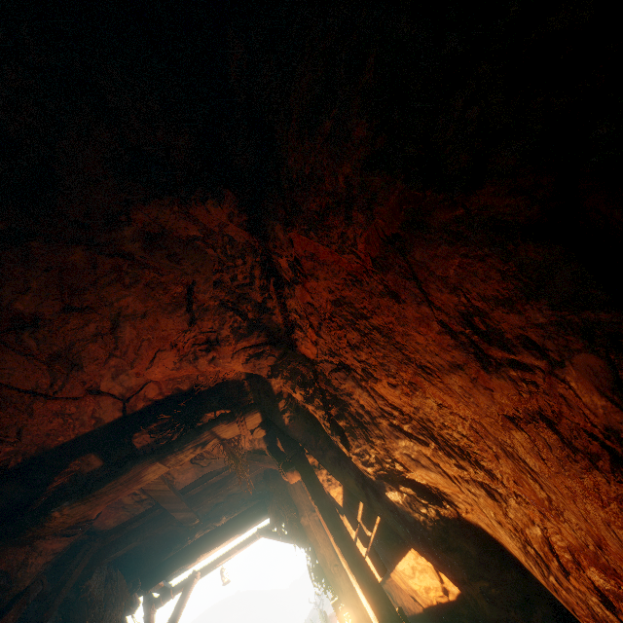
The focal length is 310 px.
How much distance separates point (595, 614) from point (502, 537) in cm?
62

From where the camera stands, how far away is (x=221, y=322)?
4.04 m

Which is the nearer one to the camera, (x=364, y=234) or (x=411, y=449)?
(x=364, y=234)

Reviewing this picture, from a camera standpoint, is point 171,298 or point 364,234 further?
point 171,298

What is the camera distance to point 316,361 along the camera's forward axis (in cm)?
343

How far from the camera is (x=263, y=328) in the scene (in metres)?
3.95

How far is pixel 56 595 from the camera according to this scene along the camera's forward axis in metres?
4.88

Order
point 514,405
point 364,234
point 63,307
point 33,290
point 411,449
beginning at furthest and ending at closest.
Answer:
point 63,307 > point 33,290 > point 411,449 > point 364,234 > point 514,405

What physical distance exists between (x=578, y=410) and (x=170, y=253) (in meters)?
3.61

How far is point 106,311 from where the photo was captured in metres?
3.47

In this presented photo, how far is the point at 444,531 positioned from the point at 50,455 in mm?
4922

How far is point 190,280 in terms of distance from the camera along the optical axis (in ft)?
12.2

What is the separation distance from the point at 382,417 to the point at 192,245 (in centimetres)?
274

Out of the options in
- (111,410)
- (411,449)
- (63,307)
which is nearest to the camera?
(411,449)

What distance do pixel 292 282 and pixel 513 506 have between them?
218 cm

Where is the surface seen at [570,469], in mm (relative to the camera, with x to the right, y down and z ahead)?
(806, 491, 968)

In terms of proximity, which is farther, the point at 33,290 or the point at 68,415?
the point at 68,415

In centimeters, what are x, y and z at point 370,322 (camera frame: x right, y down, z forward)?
(38, 7, 202)

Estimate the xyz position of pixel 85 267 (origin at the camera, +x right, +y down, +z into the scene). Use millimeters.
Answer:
(-2292, -449, 3154)

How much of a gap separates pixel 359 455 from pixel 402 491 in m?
0.50

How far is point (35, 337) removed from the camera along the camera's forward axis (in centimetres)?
321

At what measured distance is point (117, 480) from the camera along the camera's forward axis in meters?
4.04

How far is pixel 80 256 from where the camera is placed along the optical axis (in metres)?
3.07
